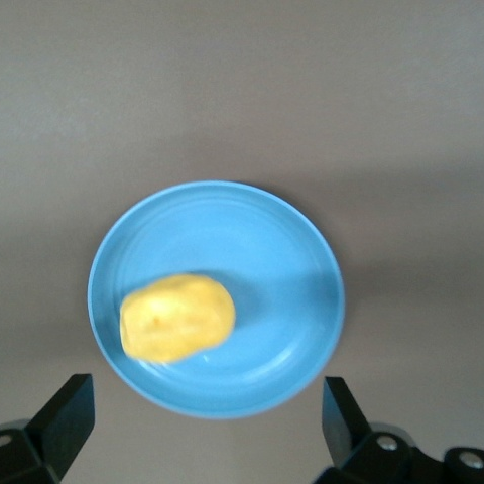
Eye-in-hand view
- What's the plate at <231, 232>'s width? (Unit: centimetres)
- ~20.2 cm
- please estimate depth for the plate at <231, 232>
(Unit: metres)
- ~0.312 m
